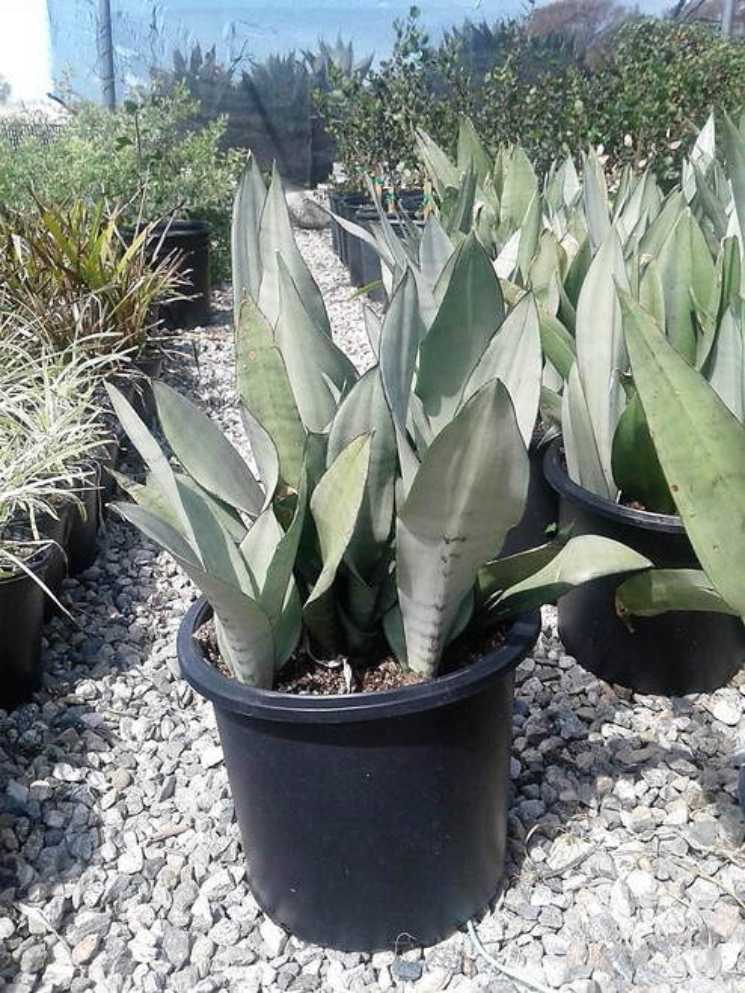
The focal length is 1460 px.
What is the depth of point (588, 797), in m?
1.536
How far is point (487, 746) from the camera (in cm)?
130.9
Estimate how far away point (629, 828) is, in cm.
149.4
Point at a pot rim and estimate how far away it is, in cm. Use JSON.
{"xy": [349, 702], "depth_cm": 119.2}
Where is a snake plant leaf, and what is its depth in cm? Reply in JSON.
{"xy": [457, 519], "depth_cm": 113.3}
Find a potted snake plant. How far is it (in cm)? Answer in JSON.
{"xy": [359, 588], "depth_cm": 128.2}
